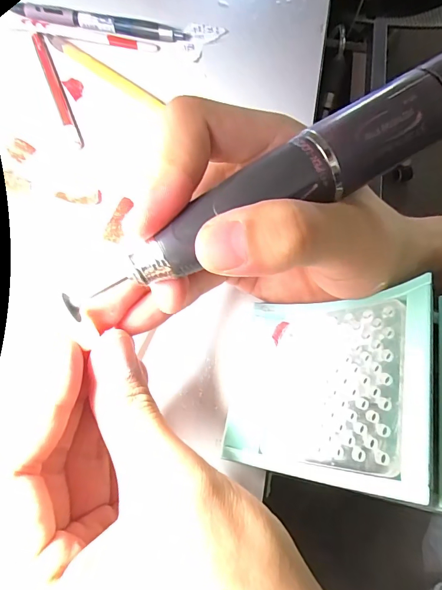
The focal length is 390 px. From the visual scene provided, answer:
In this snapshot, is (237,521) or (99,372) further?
(99,372)

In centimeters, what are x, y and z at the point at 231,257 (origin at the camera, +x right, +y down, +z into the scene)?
(0.3, -1.1, 11.9)

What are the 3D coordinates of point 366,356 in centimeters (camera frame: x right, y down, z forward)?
(5.6, 2.4, 15.1)

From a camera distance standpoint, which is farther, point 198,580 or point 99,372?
point 99,372

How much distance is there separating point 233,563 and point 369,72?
57.4 cm

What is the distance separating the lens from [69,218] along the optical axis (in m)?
0.236

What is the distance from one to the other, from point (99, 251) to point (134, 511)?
0.149 m

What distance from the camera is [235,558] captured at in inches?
4.28

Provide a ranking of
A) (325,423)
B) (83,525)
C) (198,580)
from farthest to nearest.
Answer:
(325,423) → (83,525) → (198,580)

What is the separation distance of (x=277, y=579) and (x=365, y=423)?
2.27 inches

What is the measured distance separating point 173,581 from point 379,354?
0.100m

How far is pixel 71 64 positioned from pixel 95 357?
0.848 ft

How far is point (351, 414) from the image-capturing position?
145 mm

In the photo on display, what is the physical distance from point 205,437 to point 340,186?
12.6 centimetres

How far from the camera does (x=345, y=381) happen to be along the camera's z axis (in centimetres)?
15.5

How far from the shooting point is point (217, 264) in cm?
12.1

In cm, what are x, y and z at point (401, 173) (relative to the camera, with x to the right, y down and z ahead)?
(65.8, -44.1, 141.2)

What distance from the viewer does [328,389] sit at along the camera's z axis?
159mm

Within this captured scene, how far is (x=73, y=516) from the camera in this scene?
0.135 m

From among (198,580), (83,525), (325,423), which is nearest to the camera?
(198,580)

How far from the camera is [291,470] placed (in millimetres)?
153

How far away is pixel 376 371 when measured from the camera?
14.5 cm
